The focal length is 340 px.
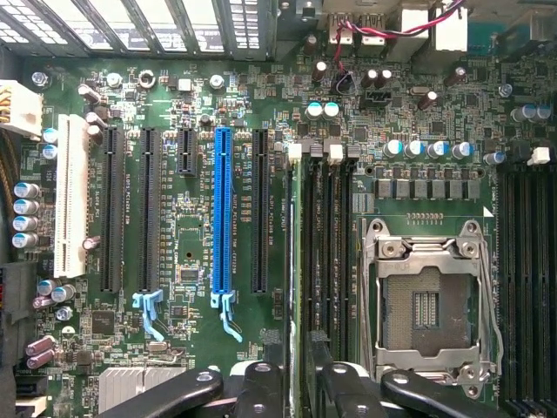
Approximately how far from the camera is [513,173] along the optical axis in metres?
0.197

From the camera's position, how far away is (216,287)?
185mm

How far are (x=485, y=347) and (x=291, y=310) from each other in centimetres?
11.7

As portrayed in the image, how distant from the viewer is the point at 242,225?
195mm

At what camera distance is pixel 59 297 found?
0.182 metres

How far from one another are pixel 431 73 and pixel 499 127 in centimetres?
5.2

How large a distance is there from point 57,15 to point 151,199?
3.78 inches

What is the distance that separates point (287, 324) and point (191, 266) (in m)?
0.063

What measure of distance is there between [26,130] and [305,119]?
151 mm

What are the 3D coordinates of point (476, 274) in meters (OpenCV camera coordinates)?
(0.112, 0.035, 0.192)

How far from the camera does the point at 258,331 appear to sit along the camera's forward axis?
194 mm

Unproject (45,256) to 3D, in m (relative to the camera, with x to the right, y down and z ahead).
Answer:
(-0.130, 0.024, 0.189)

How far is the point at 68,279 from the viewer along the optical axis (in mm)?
190

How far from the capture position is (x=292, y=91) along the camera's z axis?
0.652ft

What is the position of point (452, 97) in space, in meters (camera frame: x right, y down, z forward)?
(0.104, -0.069, 0.202)

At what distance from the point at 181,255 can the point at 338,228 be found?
0.090m

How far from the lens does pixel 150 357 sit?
19.0 centimetres

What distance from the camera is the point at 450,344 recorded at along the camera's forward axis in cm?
19.4
